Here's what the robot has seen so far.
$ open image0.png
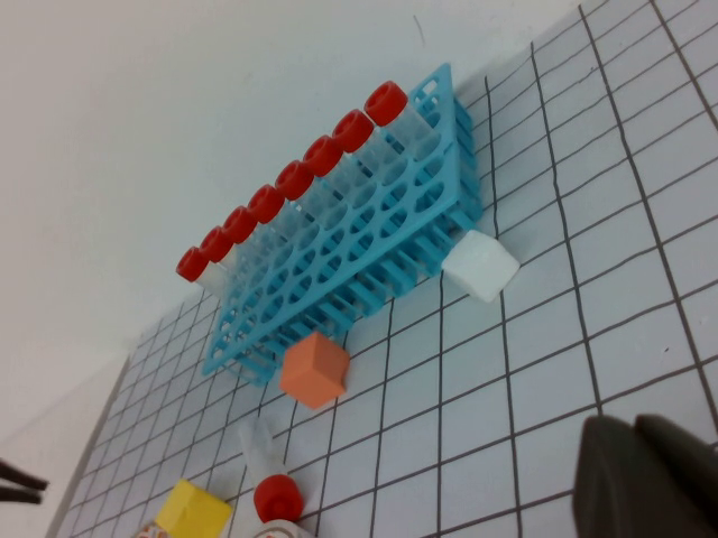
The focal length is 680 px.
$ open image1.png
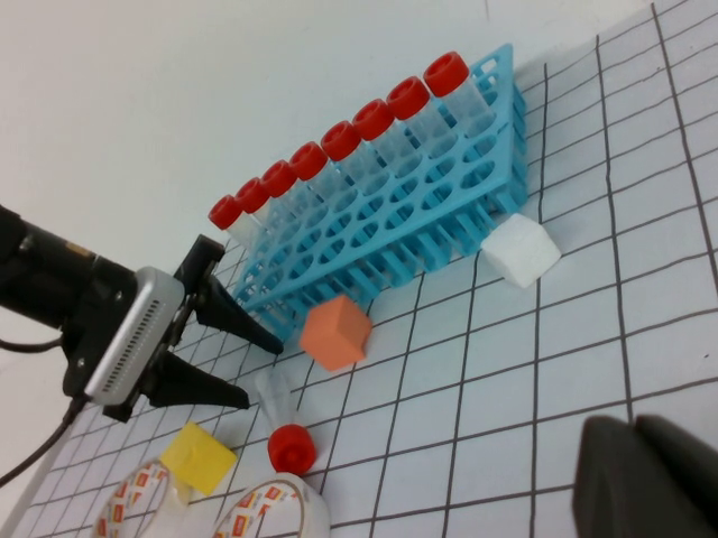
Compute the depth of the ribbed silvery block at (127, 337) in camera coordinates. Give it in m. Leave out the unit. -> 0.401
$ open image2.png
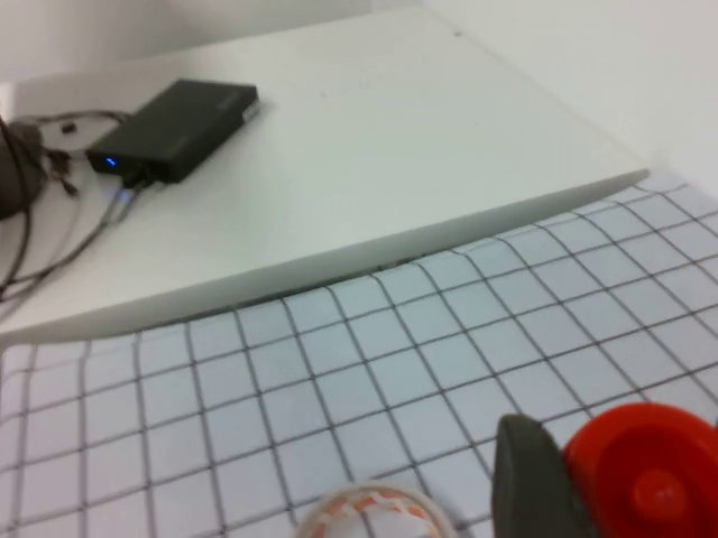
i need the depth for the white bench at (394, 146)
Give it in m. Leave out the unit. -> 0.776
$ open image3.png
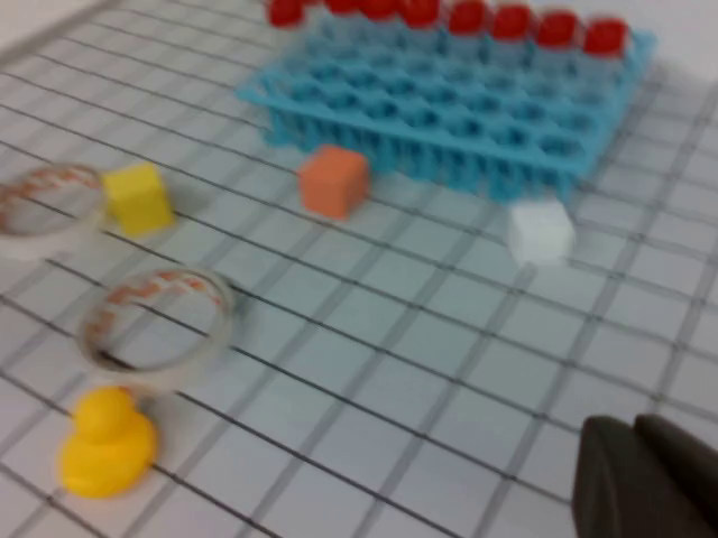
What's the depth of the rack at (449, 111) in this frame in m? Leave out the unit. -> 0.474
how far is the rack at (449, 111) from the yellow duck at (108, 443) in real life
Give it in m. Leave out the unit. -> 0.306
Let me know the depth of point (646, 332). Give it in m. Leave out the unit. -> 0.393
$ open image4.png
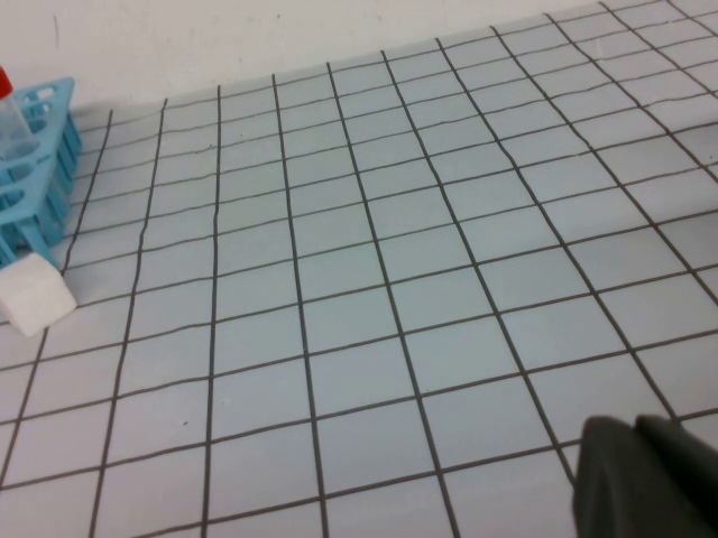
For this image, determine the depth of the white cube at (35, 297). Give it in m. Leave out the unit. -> 0.378
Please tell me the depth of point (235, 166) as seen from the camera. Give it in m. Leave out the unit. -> 0.493
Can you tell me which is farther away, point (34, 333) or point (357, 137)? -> point (357, 137)
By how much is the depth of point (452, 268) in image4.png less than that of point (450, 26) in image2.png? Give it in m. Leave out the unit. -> 0.675
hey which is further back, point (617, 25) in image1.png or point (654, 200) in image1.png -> point (617, 25) in image1.png
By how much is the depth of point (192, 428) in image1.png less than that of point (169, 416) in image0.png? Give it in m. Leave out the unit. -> 0.194
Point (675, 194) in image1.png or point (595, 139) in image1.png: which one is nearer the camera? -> point (675, 194) in image1.png
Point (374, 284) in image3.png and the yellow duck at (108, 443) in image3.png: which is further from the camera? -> point (374, 284) in image3.png
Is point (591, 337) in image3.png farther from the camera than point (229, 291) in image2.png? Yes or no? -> no
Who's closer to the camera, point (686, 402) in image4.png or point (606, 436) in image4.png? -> point (606, 436) in image4.png
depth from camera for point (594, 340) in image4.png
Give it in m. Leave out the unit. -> 0.319
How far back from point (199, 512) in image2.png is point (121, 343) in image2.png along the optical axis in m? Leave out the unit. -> 0.130
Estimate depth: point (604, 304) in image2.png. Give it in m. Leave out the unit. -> 0.529
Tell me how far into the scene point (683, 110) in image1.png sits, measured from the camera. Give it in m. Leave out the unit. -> 0.443
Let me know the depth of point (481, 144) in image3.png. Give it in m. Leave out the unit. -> 0.446
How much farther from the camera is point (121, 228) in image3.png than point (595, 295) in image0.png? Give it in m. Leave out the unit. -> 0.116
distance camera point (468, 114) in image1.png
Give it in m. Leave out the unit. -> 0.492
